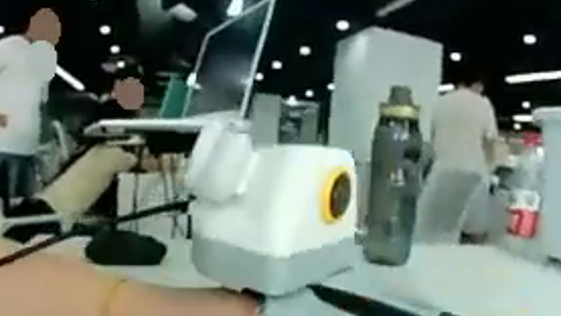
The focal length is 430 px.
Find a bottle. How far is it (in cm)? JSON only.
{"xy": [399, 142], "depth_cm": 56.1}
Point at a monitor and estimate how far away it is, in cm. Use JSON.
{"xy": [231, 47], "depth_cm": 83.5}
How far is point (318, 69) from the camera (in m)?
5.557
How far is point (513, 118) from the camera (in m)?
5.171
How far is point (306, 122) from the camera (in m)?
5.626
